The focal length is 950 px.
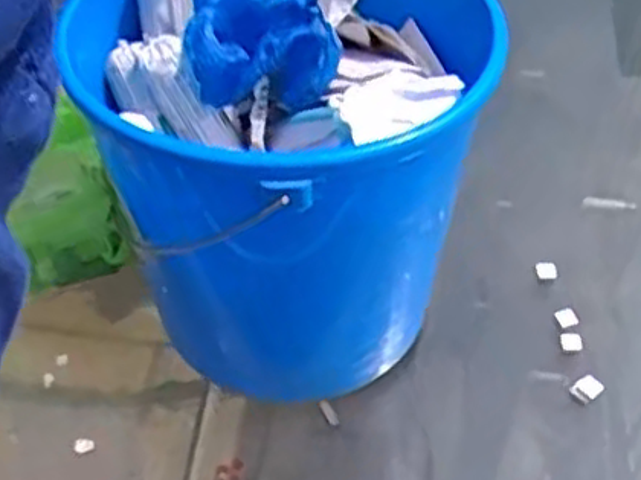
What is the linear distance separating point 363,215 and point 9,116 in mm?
717

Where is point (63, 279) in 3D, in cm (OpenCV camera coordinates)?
(-27.3, 4.2, 101.1)

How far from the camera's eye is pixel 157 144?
68.1 cm

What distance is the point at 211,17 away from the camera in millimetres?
780

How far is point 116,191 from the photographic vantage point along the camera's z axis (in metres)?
0.806

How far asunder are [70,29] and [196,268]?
242 mm

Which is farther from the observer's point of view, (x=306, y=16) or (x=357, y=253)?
(x=357, y=253)

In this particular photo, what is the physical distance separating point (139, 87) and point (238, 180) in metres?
0.196

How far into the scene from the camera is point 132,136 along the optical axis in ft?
2.249

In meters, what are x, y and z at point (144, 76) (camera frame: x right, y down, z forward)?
(-0.148, -0.137, 0.805)

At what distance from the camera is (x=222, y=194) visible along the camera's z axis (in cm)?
69.4

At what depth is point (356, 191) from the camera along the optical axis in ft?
2.697

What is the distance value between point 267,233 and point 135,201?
0.126 meters

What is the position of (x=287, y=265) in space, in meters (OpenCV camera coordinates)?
(-0.030, 0.024, 0.879)

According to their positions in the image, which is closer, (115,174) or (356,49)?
(115,174)

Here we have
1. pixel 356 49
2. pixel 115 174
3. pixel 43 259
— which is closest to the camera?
pixel 115 174

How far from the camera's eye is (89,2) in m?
0.781

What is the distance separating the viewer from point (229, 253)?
87.7 centimetres

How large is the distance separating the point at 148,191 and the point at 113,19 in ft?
0.532

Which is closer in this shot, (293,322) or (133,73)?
(133,73)

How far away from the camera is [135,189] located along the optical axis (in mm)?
775

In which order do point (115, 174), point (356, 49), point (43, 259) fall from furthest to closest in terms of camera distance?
point (43, 259)
point (356, 49)
point (115, 174)

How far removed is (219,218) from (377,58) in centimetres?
23.2
